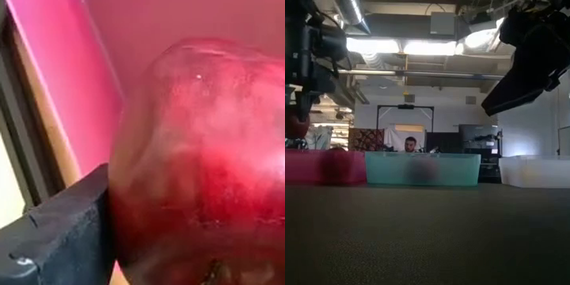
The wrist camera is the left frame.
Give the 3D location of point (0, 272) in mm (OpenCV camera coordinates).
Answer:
(-19, 17, 60)

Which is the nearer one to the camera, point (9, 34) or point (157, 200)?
point (157, 200)

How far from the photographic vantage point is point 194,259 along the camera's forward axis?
0.086m

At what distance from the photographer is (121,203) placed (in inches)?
3.45

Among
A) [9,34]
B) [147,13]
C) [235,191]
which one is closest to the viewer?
[235,191]

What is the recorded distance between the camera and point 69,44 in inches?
9.45

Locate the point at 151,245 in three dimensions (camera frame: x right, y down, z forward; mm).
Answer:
(2, 21, 86)

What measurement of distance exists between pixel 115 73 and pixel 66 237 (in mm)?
199

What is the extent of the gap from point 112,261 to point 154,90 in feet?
0.124

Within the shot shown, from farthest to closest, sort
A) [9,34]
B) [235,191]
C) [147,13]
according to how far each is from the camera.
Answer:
1. [9,34]
2. [147,13]
3. [235,191]

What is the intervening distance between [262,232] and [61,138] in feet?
0.721

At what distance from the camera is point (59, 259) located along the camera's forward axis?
0.225 feet

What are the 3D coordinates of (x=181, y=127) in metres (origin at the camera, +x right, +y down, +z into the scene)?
(0.008, -0.003, 0.082)

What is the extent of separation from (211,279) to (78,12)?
8.18 inches

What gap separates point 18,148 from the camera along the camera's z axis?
293 mm

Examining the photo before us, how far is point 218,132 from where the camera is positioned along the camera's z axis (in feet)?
0.263

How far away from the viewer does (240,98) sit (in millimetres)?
83

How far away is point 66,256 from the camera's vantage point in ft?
0.233

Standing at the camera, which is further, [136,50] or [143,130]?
[136,50]

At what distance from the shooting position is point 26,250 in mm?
68

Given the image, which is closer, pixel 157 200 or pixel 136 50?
pixel 157 200

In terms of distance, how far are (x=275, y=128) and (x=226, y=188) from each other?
1.6 cm

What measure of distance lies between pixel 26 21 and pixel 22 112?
0.277ft
